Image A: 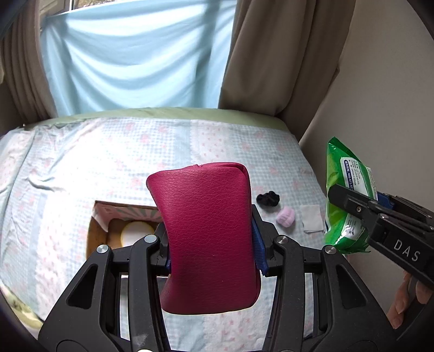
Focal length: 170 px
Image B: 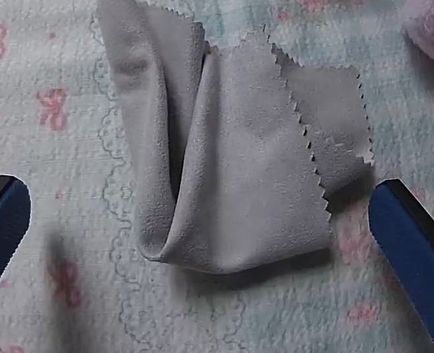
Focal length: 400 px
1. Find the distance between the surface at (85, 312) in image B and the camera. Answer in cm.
12cm
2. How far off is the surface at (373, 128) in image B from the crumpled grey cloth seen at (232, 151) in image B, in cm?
5cm
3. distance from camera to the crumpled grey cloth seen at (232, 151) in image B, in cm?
12cm
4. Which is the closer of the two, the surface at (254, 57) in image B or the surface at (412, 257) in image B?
the surface at (412, 257) in image B
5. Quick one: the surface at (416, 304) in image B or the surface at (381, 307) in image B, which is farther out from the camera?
the surface at (381, 307) in image B
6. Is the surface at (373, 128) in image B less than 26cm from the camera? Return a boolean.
true
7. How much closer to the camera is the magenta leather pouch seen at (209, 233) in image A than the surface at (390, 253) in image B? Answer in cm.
3cm
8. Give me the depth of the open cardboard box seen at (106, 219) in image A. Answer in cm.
39cm
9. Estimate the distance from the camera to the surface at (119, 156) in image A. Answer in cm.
57cm
